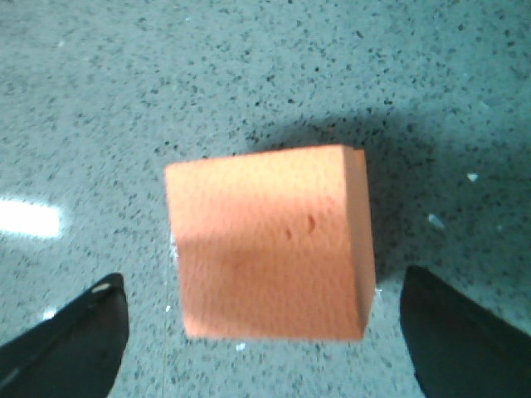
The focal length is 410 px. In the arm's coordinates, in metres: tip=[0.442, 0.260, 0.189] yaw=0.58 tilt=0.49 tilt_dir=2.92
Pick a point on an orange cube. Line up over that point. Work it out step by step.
Orange cube: pixel (271, 225)
Where the gripper would land: (284, 292)
Gap right in the image ≈ -0.003 m
Gap up in the image ≈ 0.021 m
Image right, in the arm's axes = (cos(yaw), sin(yaw)) = (cos(0.58), sin(0.58)) = (0.836, 0.548)
Image up, in the arm's axes = (-sin(yaw), cos(yaw)) = (-0.548, 0.836)
Move = gap right * image right + gap up * image up = -0.003 * (0.836, 0.548) + 0.021 * (-0.548, 0.836) = (-0.014, 0.016) m
Goal = tip + move = (0.442, 0.260) + (-0.014, 0.016) = (0.428, 0.276) m
Distance to move = sqrt((-0.014)^2 + 0.016^2) = 0.021 m
Lined up before the move (within 0.02 m)? 0.021 >= 0.02, so no
